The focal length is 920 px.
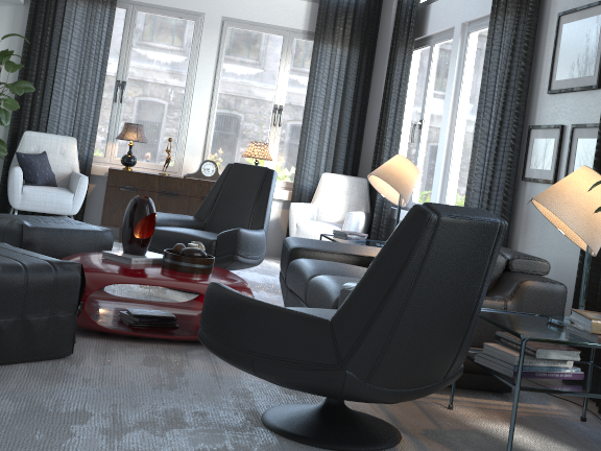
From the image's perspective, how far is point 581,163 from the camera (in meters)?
4.69

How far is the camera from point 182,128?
827cm

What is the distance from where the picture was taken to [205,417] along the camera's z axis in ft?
10.2

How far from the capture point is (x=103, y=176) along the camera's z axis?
8192 mm

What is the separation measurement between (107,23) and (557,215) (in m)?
5.52

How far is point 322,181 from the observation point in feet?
27.3

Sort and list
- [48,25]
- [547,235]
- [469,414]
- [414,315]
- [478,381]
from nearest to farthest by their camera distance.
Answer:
[414,315]
[469,414]
[478,381]
[547,235]
[48,25]

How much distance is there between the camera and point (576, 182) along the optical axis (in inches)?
136

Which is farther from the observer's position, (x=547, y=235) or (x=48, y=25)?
(x=48, y=25)

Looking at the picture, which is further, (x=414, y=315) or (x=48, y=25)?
(x=48, y=25)

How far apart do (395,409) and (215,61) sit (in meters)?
5.31

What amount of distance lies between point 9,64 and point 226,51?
1934 millimetres

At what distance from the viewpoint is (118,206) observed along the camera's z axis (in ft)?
25.4

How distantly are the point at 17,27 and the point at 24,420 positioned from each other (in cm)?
580

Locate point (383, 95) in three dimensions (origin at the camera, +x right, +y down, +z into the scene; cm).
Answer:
(75, -117, 827)

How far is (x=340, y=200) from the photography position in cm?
823

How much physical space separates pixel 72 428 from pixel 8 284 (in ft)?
2.55

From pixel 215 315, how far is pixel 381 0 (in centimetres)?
592

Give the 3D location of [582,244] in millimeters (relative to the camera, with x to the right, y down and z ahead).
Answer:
(1116, 76, 3641)

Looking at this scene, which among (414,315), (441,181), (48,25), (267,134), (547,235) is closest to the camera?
(414,315)

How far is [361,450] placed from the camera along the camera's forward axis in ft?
9.76

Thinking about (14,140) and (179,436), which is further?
(14,140)

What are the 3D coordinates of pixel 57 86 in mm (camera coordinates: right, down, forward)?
(-2083, -1198, 7941)
